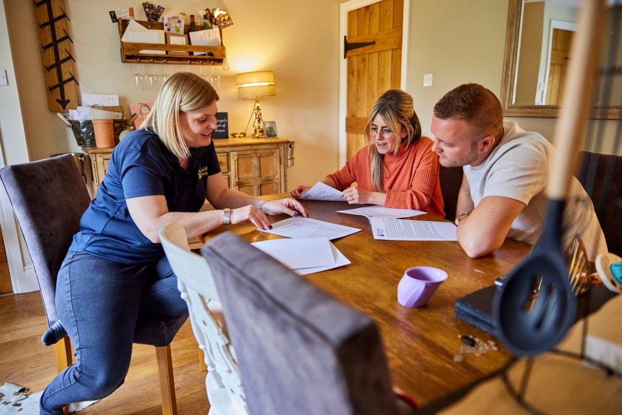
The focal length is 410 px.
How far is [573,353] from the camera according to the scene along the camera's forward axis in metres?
0.63

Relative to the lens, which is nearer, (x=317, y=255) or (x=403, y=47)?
(x=317, y=255)

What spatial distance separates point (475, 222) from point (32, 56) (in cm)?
331

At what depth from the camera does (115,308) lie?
1308 millimetres

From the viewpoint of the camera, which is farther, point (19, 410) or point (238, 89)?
point (238, 89)

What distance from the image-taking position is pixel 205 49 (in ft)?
11.6

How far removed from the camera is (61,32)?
3.07 m

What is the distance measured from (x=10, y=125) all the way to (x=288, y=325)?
9.46ft

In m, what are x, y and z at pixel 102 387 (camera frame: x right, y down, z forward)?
(-0.66, 0.57, 1.28)

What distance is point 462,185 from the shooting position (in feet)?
5.69

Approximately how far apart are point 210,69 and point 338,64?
147 centimetres

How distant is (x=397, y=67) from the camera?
3.80m

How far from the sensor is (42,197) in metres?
1.47

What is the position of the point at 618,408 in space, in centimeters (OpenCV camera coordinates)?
(40, 27, 54)

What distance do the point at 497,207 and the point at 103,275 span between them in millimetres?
1272

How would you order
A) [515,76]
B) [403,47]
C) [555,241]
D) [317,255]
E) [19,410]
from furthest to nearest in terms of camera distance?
[403,47], [515,76], [19,410], [317,255], [555,241]

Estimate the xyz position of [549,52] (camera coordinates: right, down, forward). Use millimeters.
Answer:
(1518, -982, 2592)

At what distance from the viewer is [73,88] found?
3176 mm

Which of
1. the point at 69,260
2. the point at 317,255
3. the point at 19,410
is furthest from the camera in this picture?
the point at 19,410

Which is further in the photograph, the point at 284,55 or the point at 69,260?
the point at 284,55

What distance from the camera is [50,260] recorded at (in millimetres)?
1456

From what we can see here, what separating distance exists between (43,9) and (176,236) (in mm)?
3019

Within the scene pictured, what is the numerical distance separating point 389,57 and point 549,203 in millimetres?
3834
